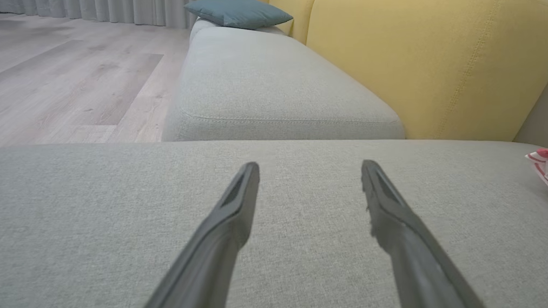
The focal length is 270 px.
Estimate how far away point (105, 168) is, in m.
0.279
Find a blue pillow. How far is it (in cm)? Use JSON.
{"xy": [239, 12], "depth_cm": 146.0}
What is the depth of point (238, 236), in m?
0.079
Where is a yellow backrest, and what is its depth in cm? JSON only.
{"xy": [449, 44], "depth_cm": 60.0}
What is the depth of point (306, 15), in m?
1.537
